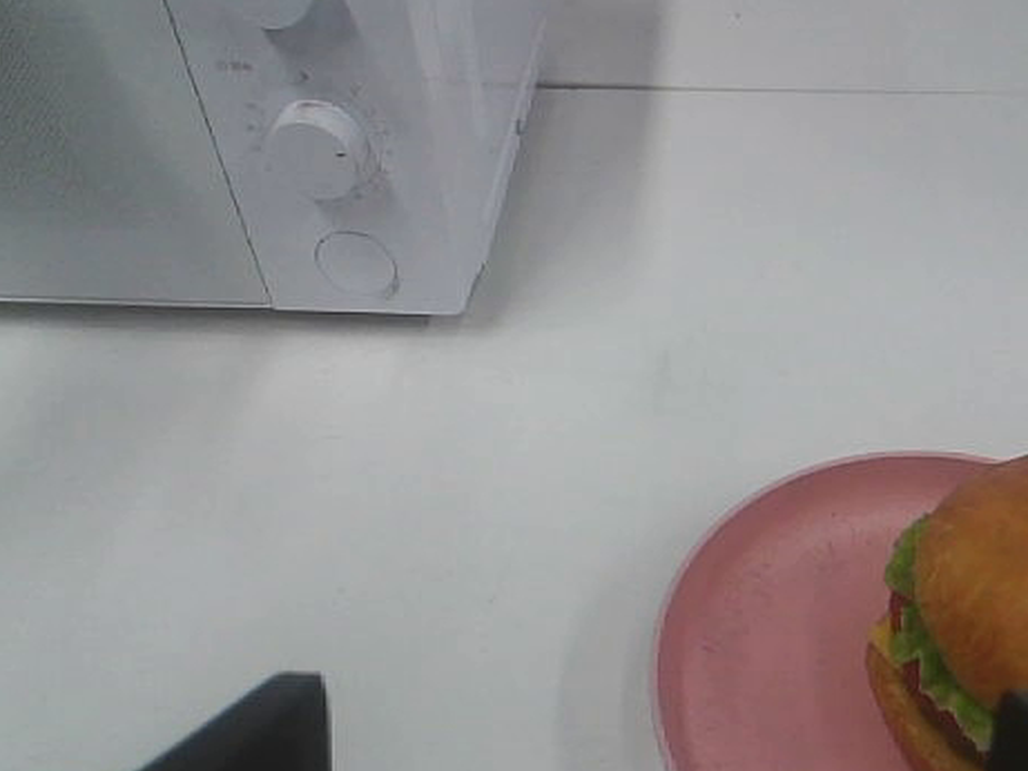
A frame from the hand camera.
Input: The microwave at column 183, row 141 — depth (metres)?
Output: 0.464 metres or so.
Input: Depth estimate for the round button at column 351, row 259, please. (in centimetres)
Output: The camera is 50.8 centimetres from the round button at column 351, row 259.
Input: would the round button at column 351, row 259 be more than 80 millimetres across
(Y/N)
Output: N
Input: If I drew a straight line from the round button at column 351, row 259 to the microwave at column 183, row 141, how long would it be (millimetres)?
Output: roughly 82 millimetres
